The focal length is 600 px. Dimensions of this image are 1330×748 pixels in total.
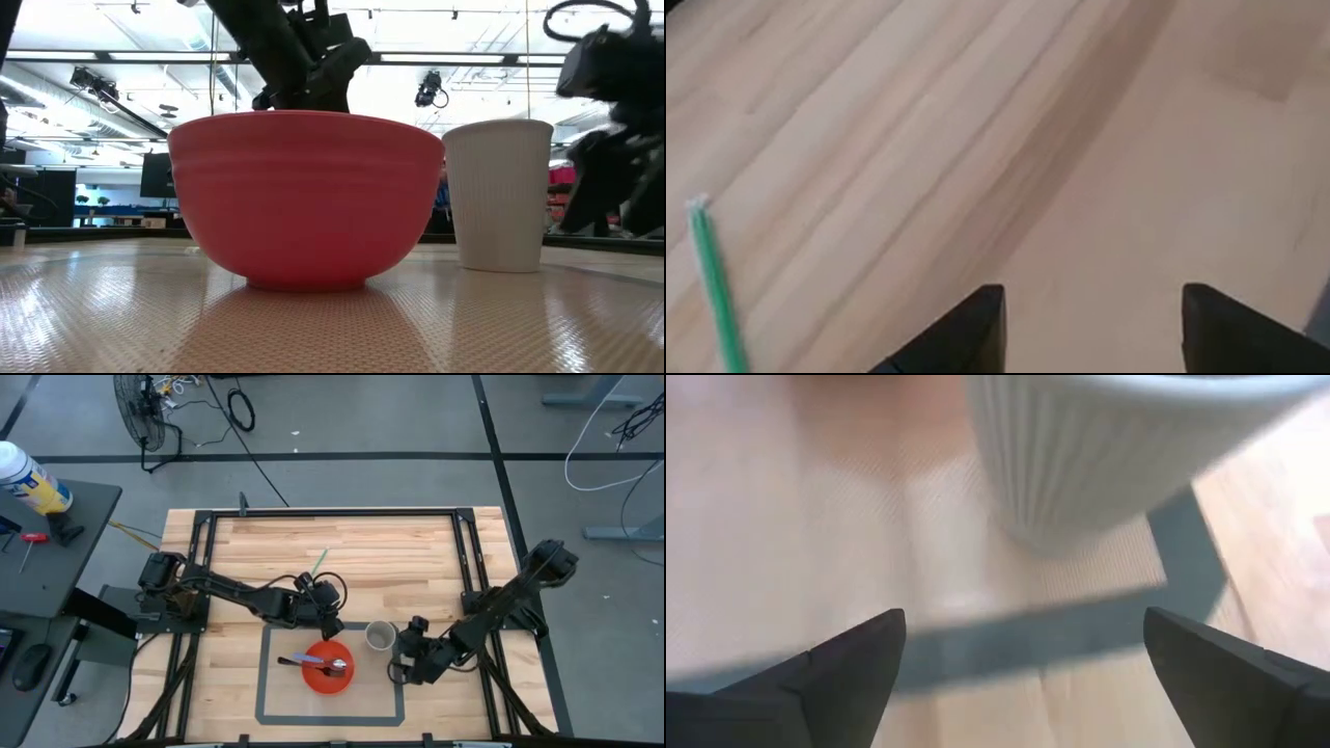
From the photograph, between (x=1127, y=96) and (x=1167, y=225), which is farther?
(x=1127, y=96)

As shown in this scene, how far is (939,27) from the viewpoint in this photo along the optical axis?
1.068ft

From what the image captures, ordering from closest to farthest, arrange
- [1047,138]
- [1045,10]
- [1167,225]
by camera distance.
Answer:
[1167,225], [1047,138], [1045,10]

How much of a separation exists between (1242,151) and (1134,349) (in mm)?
100

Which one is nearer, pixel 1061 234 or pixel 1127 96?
pixel 1061 234

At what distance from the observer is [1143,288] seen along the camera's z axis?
0.759 feet

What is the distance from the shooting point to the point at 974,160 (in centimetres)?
27.7

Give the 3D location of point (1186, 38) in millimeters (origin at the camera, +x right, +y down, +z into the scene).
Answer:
(92, -72, 290)

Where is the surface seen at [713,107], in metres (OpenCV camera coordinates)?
(-0.148, -0.041, 0.326)

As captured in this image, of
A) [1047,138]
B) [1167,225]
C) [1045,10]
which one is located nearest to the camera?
[1167,225]

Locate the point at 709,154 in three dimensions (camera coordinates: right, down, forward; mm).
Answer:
(-142, -15, 310)

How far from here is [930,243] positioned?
26.0 centimetres

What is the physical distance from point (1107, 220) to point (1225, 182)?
5.2 centimetres

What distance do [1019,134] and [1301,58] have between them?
0.446 ft

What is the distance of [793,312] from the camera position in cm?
25.7

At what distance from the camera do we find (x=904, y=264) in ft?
0.845

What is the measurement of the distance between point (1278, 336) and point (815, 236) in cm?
22.9

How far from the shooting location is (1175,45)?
0.948 ft

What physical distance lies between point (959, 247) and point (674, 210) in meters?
0.143

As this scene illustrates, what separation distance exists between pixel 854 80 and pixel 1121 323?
18.5 cm

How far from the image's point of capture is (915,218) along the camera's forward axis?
0.880 feet

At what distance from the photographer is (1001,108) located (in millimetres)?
289
